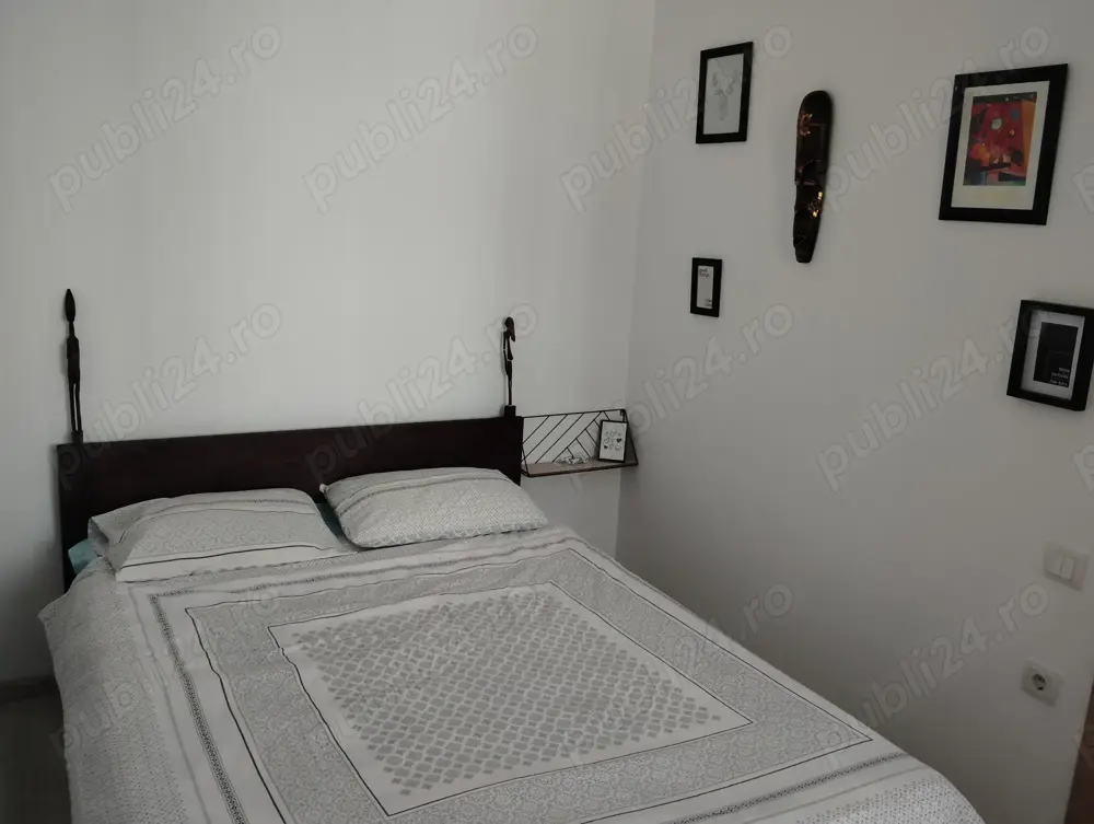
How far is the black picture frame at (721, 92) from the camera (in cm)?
309.0
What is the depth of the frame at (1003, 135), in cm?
222.8
